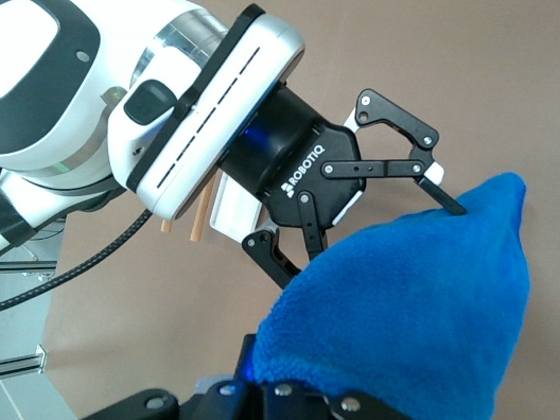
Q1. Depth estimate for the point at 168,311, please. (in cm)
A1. 84.7cm

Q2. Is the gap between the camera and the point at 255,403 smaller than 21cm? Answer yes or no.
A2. yes

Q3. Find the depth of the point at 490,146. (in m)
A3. 0.473m

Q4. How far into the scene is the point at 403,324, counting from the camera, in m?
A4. 0.165m

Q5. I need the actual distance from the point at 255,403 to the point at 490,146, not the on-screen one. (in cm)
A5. 45.1cm

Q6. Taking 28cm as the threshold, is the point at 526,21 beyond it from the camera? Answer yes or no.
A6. yes

